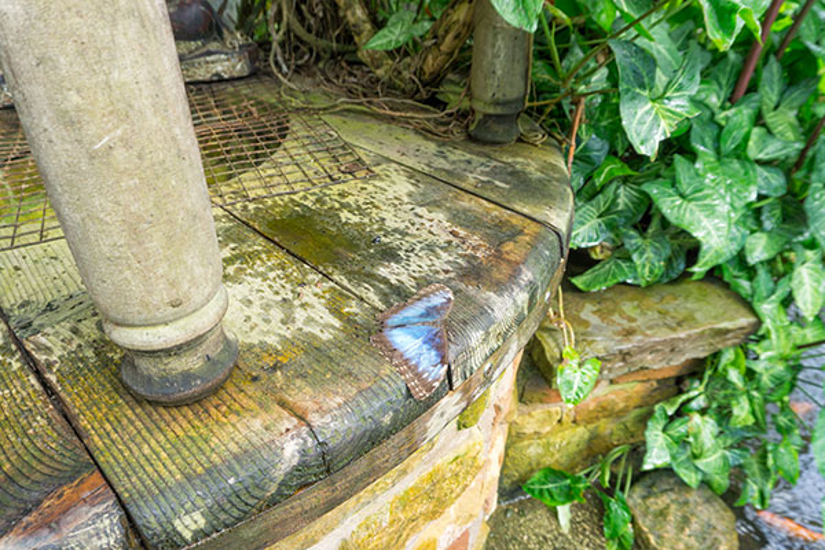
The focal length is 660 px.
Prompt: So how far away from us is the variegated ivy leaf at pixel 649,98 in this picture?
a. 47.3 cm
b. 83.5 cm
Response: b

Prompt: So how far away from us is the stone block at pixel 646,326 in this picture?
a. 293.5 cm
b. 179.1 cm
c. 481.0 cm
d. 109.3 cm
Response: d

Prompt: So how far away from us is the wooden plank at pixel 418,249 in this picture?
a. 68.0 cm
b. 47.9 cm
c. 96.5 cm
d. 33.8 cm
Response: a

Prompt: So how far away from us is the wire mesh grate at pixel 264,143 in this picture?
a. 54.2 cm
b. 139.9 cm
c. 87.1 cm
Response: c

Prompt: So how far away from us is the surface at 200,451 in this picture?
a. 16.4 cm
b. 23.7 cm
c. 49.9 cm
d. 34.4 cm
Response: c

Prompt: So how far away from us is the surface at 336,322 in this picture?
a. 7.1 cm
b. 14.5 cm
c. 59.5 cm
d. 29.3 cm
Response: c

